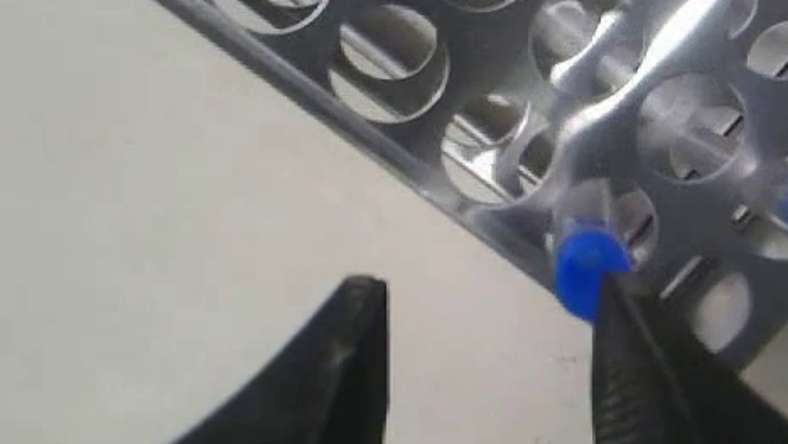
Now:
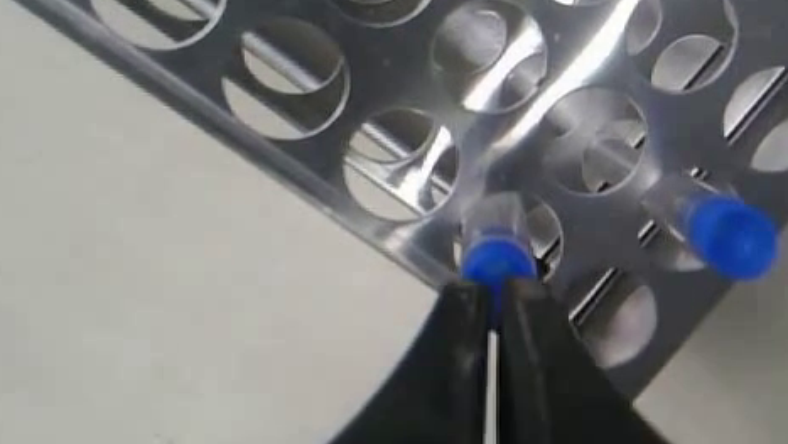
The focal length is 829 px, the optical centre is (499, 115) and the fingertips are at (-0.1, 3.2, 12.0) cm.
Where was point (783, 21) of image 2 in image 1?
out of view
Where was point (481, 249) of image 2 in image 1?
[576, 239]
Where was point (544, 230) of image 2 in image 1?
[630, 215]
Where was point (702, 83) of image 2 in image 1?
out of view
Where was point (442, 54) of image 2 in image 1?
[536, 40]
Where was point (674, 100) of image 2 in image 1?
[774, 86]
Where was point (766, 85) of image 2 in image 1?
out of view
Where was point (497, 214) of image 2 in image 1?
[587, 201]
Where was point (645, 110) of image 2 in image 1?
[745, 96]
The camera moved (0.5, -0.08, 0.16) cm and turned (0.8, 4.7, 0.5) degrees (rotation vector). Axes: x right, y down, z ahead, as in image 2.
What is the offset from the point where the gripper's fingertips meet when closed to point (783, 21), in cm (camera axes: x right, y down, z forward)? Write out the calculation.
In image 1: out of view, so can't triangulate
Depth: about 15.4 cm
Right of the camera = (x - centre x) * depth / focal length = (783 - 499) * 15.4 / 829 = 5.3 cm
Down from the camera = (y - centre y) * depth / focal length = (21 - 115) * 15.4 / 829 = -1.7 cm
From the fingertips = (right, down, depth) - fingertips = (5.3, -1.7, 15.4) - (-0.1, 3.2, 12.0) = (5.4, -4.9, 3.4) cm
Is that point where the fingertips would close? no
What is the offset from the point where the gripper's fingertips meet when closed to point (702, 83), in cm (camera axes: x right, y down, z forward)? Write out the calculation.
In image 1: out of view, so can't triangulate
Depth: about 15.6 cm
Right of the camera = (x - centre x) * depth / focal length = (702 - 499) * 15.6 / 829 = 3.8 cm
Down from the camera = (y - centre y) * depth / focal length = (83 - 115) * 15.6 / 829 = -0.6 cm
From the fingertips = (right, down, depth) - fingertips = (3.8, -0.6, 15.6) - (-0.1, 3.2, 12.0) = (3.9, -3.8, 3.6) cm
Is that point where the fingertips would close? no
